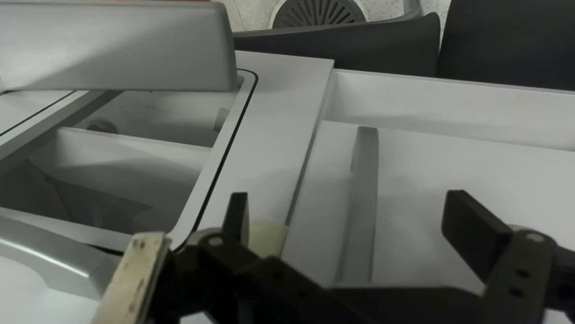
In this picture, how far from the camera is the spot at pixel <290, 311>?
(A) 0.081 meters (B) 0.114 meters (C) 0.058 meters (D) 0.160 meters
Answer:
(A) 0.081 meters
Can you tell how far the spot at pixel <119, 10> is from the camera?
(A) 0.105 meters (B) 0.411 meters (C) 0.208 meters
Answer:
(C) 0.208 meters
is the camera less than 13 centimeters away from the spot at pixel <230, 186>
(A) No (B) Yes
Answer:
(A) No
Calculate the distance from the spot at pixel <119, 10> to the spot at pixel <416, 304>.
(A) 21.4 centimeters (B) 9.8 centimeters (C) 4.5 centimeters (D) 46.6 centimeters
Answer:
(A) 21.4 centimeters
